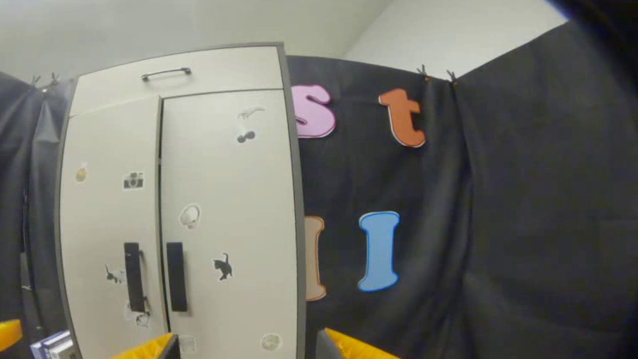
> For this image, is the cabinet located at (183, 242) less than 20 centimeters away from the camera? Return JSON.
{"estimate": false}
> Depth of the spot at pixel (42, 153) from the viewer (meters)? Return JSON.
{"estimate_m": 0.607}
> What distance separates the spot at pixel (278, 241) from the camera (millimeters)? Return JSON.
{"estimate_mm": 470}
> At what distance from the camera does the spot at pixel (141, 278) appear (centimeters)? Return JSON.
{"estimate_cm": 38.0}
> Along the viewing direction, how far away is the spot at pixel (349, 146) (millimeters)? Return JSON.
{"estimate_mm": 987}
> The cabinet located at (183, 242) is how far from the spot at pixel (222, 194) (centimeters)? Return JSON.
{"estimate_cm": 12.1}
